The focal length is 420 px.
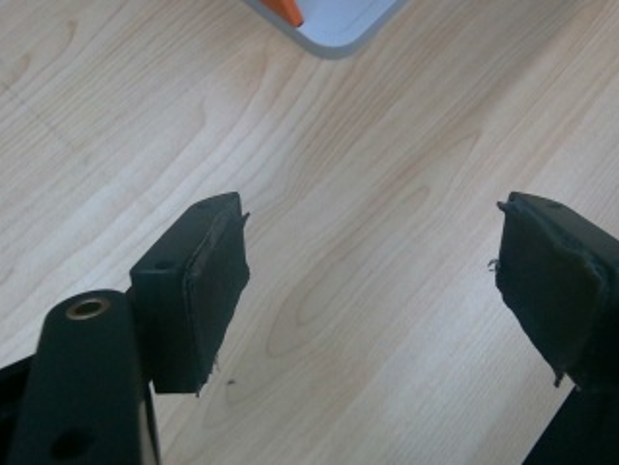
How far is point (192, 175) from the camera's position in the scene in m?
0.243

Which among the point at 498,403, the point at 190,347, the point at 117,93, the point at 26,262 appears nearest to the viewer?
the point at 190,347

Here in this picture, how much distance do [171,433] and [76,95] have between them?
7.72 inches

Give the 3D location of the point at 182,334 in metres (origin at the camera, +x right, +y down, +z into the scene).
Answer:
(-0.023, 0.018, 0.078)

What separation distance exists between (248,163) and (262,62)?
66 mm

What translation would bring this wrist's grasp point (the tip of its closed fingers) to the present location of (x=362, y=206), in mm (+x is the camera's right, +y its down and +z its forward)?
(17, -10, 128)

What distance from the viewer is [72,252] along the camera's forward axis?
234mm

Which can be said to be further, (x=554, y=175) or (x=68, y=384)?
(x=554, y=175)

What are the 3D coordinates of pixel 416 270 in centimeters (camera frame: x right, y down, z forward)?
(5.9, 2.1, 22.5)

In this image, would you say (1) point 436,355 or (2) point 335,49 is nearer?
(1) point 436,355

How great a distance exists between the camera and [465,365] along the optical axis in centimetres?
21.3

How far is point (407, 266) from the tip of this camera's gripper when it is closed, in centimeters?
12.8

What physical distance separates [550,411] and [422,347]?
0.073 metres

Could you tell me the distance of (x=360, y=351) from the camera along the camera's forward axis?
21.6 centimetres

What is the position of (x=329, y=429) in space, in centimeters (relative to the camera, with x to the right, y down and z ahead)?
(1.1, 9.8, 20.8)

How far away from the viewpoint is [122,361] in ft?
0.207

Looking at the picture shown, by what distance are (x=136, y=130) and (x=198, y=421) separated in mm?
163

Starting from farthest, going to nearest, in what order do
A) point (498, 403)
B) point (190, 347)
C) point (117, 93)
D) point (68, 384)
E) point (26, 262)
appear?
point (117, 93), point (26, 262), point (498, 403), point (190, 347), point (68, 384)

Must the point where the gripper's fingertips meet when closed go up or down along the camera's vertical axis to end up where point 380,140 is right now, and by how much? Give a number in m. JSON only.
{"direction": "up", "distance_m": 0.049}

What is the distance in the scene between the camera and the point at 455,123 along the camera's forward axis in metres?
0.246

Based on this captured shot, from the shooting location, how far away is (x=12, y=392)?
68mm

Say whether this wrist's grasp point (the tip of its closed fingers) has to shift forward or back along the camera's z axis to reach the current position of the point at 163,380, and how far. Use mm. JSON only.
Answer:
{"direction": "back", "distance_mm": 25}

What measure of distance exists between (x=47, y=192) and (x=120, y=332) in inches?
8.29

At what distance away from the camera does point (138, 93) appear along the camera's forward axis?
0.840 ft

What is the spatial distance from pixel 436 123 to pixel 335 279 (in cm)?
11.2

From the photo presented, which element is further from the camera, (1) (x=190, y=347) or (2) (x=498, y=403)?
(2) (x=498, y=403)

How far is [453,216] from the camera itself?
23.2cm
